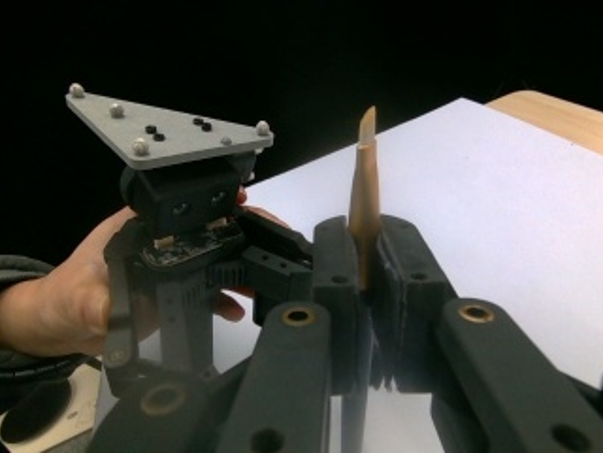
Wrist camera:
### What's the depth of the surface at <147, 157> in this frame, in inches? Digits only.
6.6

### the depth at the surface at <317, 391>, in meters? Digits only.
0.053

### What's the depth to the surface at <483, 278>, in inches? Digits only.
12.0

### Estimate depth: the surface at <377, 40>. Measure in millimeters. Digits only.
994

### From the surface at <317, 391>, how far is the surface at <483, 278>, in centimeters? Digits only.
28.6

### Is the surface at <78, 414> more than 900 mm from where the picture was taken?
yes

